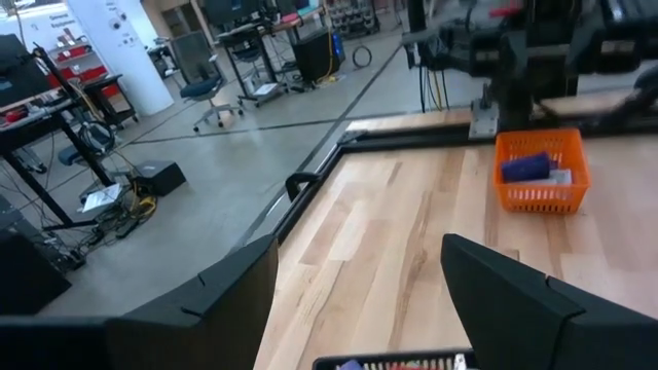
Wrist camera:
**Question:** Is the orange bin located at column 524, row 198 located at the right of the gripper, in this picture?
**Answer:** Yes

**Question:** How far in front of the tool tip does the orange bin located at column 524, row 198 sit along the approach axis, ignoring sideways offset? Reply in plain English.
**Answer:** The approach depth from the fingertips to the orange bin located at column 524, row 198 is about 328 millimetres.

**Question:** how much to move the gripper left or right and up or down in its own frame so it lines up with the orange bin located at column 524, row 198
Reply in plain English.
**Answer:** The in-plane displacement from the gripper axis to the orange bin located at column 524, row 198 amounts to 254 millimetres to the right and 113 millimetres down.

